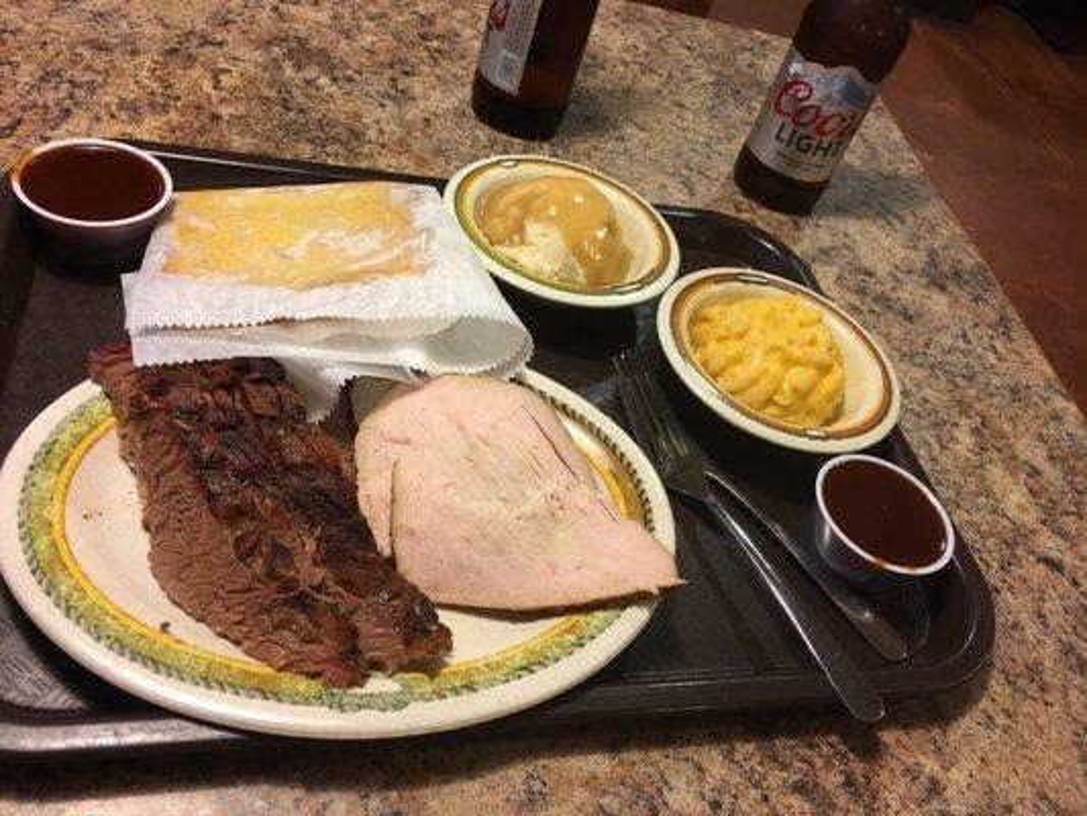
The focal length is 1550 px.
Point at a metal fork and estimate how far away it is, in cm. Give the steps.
Pixel: (698, 490)
Endpoints: (612, 360), (877, 719)
Size in pixels = sqrt((877 - 612)^2 + (719 - 360)^2) = 446 px
Physical size ≈ 19.4 cm
Depth = focal length * physical size / size in pixels = 1550 * 19.4 / 446 = 67.4 cm
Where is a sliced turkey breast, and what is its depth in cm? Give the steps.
Pixel: (496, 502)
Endpoints: (361, 425), (655, 592)
Size in pixels = sqrt((655 - 361)^2 + (592 - 425)^2) = 338 px
Physical size ≈ 13.2 cm
Depth = focal length * physical size / size in pixels = 1550 * 13.2 / 338 = 60.5 cm
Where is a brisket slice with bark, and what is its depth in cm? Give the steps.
Pixel: (260, 519)
Endpoints: (117, 347), (386, 670)
Size in pixels = sqrt((386 - 117)^2 + (670 - 347)^2) = 420 px
Physical size ≈ 15.1 cm
Depth = focal length * physical size / size in pixels = 1550 * 15.1 / 420 = 55.7 cm
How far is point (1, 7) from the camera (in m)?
0.84
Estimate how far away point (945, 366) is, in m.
0.83
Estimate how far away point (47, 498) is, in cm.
55.9
